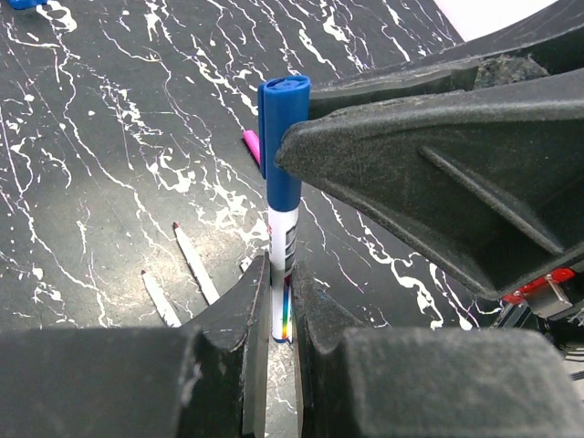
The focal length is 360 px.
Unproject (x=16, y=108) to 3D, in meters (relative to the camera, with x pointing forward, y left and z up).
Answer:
(0.298, 0.226, 0.095)

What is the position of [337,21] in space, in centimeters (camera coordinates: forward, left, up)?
(47.9, -6.9, 26.9)

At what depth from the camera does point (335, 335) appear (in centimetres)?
7.4

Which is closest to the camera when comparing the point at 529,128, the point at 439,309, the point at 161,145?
the point at 529,128

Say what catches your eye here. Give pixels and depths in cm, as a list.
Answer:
- blue cap (285, 186): 10.6 cm

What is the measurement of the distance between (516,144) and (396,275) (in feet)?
1.033

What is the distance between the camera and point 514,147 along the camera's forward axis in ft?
0.290

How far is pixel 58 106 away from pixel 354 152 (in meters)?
0.320

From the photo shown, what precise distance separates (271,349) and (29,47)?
345 millimetres

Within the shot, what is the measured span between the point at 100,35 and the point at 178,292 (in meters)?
0.263

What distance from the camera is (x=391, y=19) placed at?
1.721 feet

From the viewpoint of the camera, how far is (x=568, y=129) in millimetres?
84

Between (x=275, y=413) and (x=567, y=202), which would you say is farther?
(x=275, y=413)

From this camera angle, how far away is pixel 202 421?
0.047 meters

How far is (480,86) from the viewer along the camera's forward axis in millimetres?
95

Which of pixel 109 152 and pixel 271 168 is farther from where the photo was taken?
pixel 109 152

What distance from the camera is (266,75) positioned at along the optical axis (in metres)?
0.407

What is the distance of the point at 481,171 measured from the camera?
0.094 meters
